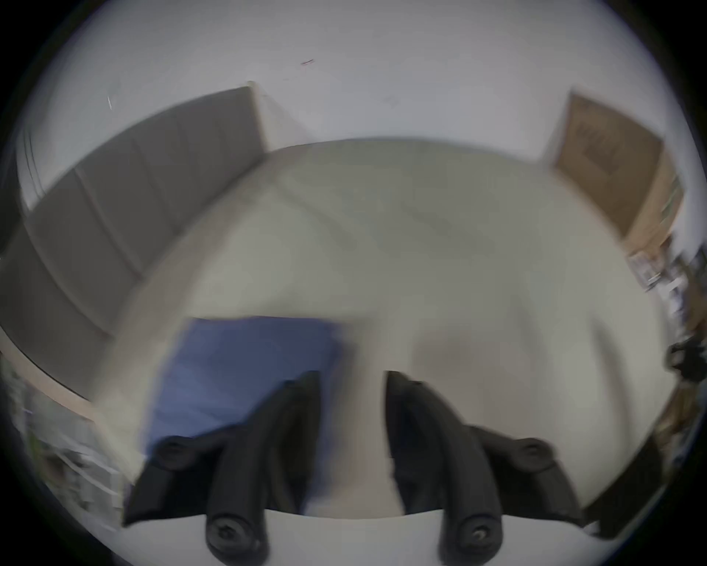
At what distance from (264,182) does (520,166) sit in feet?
3.737

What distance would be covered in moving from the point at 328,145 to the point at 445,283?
2.712 ft

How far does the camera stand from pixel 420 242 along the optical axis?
0.332 meters

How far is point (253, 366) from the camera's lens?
19.4 cm

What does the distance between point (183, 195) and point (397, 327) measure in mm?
631

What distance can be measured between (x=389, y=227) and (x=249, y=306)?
0.262m

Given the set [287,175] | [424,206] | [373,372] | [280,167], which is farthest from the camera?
[280,167]

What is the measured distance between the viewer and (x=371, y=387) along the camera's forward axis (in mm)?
195

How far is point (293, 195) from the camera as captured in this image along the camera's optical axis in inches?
18.05

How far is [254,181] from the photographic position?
21.95 inches

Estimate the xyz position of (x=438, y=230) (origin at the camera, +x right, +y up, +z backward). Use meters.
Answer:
(0.154, 0.097, -0.354)

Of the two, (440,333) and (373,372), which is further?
(440,333)

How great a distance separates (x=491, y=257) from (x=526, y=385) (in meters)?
0.218

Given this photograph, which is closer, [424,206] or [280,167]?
[424,206]

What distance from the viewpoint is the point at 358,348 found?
22.2cm

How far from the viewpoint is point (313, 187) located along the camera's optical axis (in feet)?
1.575

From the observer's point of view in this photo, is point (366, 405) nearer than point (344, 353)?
Yes

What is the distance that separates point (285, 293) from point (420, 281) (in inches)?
7.25

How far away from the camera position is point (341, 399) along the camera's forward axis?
7.37 inches

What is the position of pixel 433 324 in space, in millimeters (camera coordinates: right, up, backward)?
(96, -49, -239)

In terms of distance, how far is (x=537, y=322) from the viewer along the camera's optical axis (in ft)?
0.749

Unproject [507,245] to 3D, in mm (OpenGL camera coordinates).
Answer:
(299, 75, -333)

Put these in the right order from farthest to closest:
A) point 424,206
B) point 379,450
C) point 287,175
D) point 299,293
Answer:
1. point 287,175
2. point 424,206
3. point 299,293
4. point 379,450
